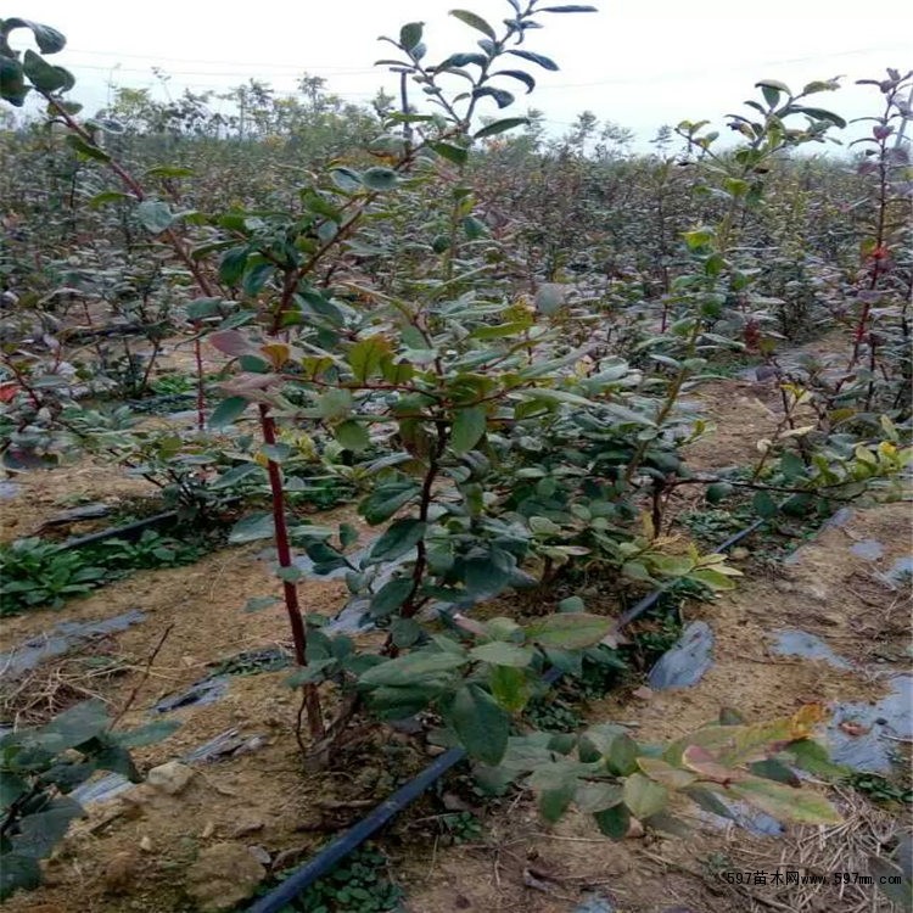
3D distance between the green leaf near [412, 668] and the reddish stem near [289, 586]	18.5 centimeters
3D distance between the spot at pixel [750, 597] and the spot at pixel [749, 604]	1.6 centimeters
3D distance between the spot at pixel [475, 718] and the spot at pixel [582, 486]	39.5 centimeters
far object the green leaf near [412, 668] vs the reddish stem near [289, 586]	the reddish stem
